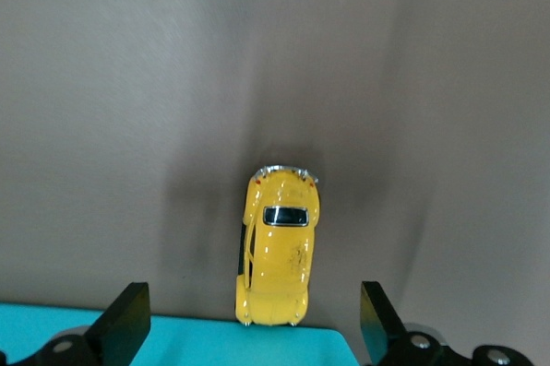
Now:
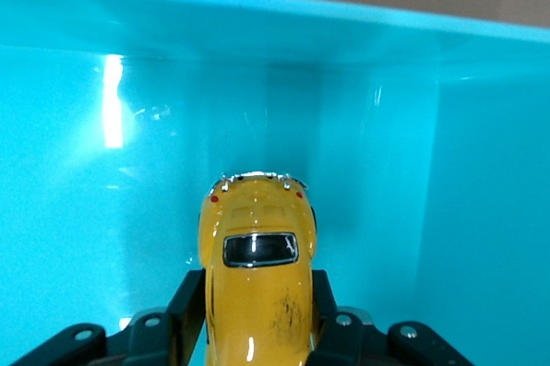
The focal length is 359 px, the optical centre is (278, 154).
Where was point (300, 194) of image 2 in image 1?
moved
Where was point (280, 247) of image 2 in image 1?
moved
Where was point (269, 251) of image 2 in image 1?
moved
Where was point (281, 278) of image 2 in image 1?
moved
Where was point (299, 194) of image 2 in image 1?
moved
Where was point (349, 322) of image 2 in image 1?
on the gripper
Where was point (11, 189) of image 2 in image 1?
out of view
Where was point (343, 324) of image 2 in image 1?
on the gripper
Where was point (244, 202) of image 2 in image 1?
moved
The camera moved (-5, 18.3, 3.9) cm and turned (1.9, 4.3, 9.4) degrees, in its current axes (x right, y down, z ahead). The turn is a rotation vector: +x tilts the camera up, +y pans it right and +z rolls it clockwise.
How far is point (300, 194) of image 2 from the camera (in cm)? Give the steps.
Match in image 1: it moved, so can't triangulate
Estimated depth: about 14.6 cm
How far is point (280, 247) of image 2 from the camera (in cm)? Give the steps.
Match in image 1: it moved, so can't triangulate
Estimated depth: about 12.5 cm
